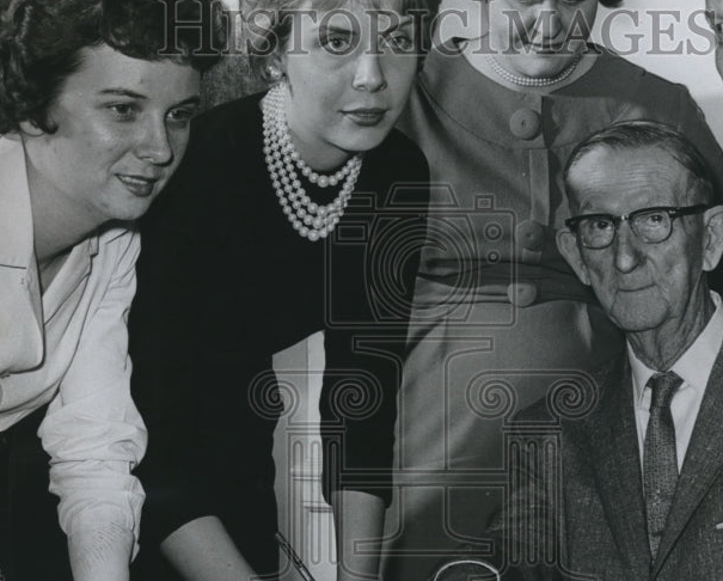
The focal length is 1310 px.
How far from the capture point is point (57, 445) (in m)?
2.38

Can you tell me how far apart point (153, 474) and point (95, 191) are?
52 cm

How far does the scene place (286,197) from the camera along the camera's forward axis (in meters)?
2.39

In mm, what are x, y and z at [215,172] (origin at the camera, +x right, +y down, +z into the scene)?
(-265, -214, 2389)

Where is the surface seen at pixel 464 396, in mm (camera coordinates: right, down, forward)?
(190, 195, 2405)

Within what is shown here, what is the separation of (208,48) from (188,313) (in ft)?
1.58

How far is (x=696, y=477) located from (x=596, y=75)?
75 centimetres

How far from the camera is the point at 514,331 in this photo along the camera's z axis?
240 centimetres

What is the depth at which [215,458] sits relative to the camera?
240cm

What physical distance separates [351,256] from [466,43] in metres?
0.45

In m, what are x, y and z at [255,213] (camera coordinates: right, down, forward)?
(-0.19, -0.14, 2.39)

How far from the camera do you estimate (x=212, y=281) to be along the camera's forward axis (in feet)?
7.89

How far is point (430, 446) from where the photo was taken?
240cm

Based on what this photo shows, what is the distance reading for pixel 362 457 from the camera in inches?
94.7

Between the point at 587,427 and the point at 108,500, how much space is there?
87 cm

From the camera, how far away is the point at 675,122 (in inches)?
93.9

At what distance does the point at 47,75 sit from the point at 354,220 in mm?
604

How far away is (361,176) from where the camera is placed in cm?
239
